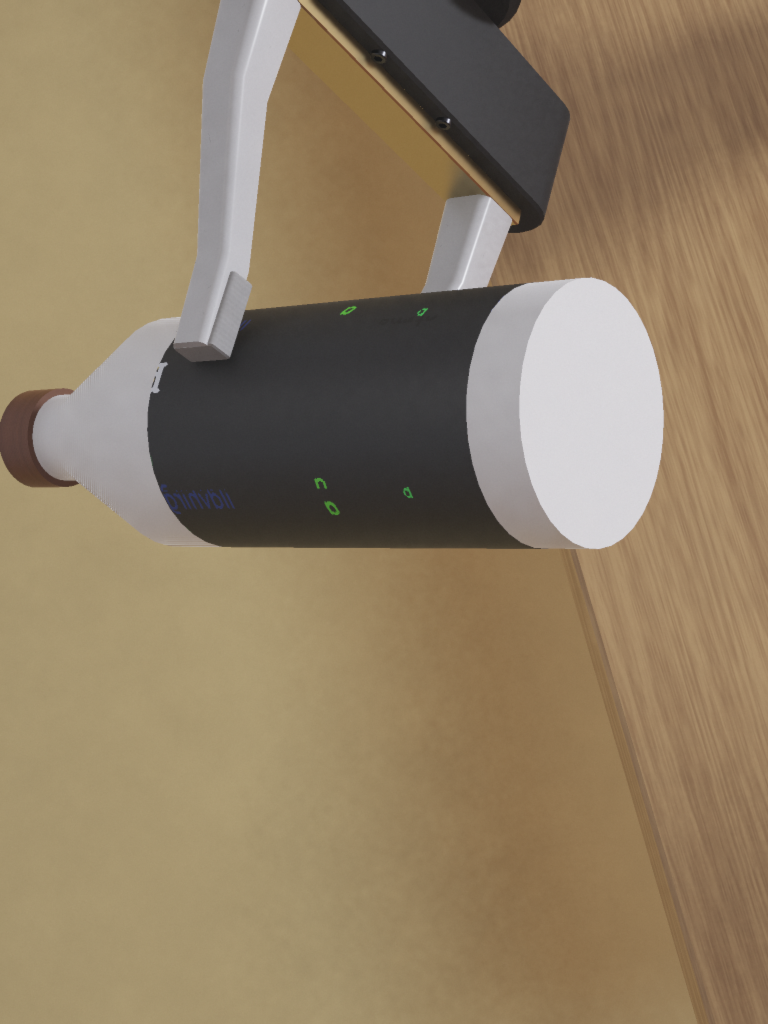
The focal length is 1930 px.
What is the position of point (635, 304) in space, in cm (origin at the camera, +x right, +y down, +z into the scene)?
(10.7, -8.8, 82.3)

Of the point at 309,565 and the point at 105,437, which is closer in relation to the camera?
the point at 105,437

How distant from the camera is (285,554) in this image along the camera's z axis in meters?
1.720

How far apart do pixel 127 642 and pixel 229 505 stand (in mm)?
1205

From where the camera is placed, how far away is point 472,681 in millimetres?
1687

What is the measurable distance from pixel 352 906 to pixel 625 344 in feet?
3.971

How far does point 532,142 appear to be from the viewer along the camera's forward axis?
0.605 metres

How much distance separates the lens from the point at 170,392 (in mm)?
515

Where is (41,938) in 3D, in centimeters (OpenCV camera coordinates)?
(-28.7, 35.8, 162.2)

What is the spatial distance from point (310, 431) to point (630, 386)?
0.265 ft

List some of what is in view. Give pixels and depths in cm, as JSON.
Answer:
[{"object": "bottle", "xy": [369, 425], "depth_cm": 47.2}]

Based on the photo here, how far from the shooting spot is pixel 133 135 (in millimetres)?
1842

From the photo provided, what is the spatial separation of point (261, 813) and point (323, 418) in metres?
1.209

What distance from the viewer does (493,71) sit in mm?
589

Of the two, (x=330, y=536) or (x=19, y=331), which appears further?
(x=19, y=331)

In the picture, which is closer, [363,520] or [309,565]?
[363,520]

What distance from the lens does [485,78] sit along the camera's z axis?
585 millimetres

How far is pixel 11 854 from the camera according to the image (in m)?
1.642
